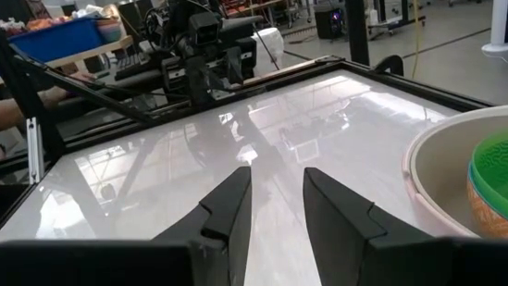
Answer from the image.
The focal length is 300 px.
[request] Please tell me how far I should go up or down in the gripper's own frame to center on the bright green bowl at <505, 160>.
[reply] It's 0.053 meters down.
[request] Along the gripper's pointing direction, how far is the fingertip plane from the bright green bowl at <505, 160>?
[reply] 0.122 meters ahead.
